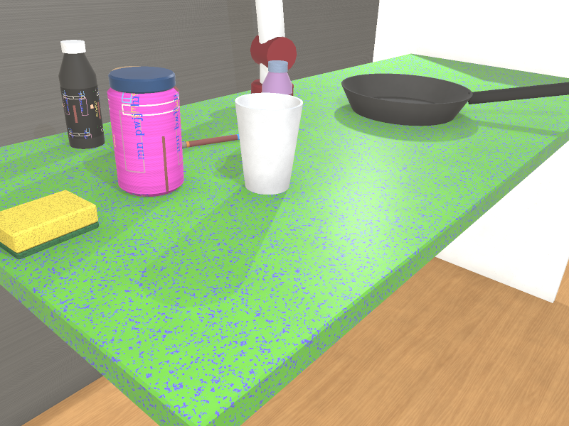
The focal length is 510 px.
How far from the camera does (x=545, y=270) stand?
4.964ft

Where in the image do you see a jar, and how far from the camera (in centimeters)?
(146, 130), 55.0 centimeters

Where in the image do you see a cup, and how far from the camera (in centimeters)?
[268,139], 56.9 centimeters

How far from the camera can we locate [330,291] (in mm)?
438

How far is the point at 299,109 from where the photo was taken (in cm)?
57.2

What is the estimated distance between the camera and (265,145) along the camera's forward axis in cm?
57.3

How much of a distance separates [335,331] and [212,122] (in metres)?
0.536

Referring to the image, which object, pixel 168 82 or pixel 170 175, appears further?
pixel 170 175

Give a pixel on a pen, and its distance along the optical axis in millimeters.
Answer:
(210, 140), 756 millimeters

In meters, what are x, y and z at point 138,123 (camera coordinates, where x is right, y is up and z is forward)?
(-0.157, 0.097, 0.545)

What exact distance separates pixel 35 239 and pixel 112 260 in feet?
0.242

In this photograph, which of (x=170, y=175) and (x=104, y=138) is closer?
(x=170, y=175)

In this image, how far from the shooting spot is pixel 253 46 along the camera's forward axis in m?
0.963

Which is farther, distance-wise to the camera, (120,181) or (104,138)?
(104,138)

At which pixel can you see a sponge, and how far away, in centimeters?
(45, 223), 47.4 centimeters

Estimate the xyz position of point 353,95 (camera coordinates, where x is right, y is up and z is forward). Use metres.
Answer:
(0.123, 0.209, 0.901)

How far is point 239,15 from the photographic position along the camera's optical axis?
1.171 metres

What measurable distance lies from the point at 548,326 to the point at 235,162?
1.160 meters

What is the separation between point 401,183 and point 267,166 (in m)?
0.183

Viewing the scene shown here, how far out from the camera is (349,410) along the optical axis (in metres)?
1.139

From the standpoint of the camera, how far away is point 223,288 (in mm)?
436
